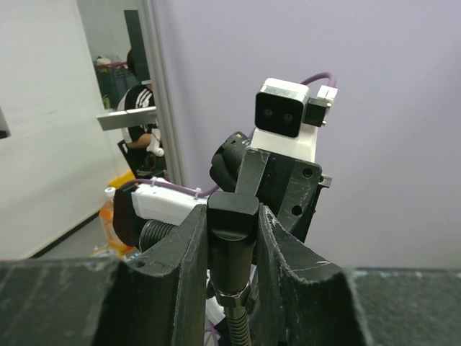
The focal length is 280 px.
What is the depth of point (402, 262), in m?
0.67
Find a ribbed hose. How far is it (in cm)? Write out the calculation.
Location: (235, 315)
Endpoints: (228, 328), (247, 324)
Size in pixels = √((247 − 228)² + (328 − 324)²) = 19 px
True size ≈ 1.3 cm
Depth = focal length × true size / size in pixels = 280 × 1.3 / 19 = 19.2 cm
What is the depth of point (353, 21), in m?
0.52
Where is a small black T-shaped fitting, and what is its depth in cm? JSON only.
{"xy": [231, 212], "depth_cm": 13.1}
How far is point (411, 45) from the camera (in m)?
0.50
